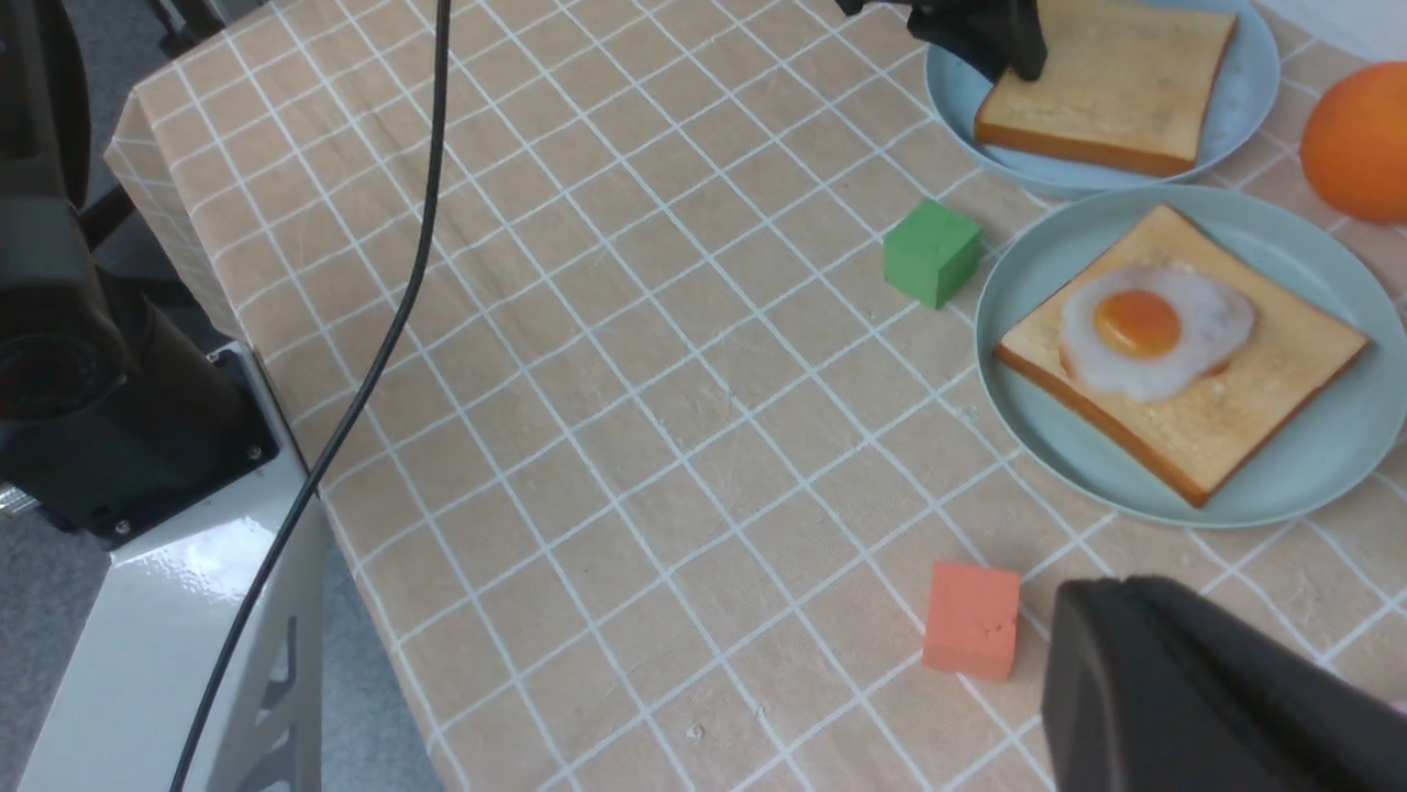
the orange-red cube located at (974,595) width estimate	3.4cm
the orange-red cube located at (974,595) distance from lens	40.3cm
